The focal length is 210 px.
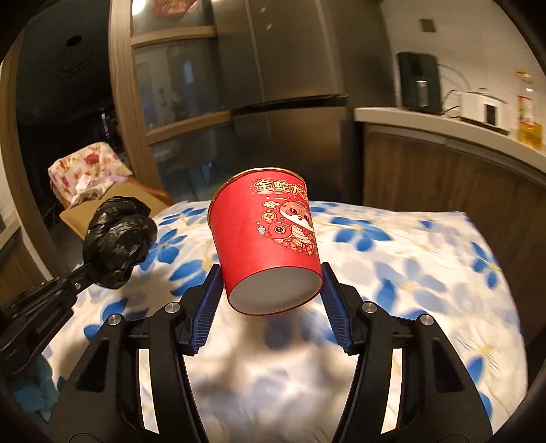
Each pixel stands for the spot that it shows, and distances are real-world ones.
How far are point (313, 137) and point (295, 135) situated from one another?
0.09 metres

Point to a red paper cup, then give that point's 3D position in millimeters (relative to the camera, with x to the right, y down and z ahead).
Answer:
(269, 242), at (0, 12, 99)

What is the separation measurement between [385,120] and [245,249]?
705mm

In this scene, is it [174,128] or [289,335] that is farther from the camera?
[174,128]

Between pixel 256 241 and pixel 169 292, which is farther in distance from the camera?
pixel 169 292

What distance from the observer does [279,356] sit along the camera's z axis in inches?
5.73

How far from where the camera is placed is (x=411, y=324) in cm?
6.2

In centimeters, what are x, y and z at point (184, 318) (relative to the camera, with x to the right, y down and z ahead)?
(-3.4, 4.0, 6.9)

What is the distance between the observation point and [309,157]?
2.560 feet

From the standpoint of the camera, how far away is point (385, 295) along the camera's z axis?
17.9cm

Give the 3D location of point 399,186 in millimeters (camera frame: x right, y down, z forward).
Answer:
(473, -112, 651)

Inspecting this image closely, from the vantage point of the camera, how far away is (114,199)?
0.554 ft

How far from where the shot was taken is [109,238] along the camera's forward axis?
5.24 inches

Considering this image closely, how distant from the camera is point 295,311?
184 millimetres

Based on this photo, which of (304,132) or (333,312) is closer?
(333,312)

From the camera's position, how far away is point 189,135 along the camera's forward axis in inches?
41.48

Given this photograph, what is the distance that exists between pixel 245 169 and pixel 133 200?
3.458ft

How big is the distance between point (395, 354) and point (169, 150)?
1.20m
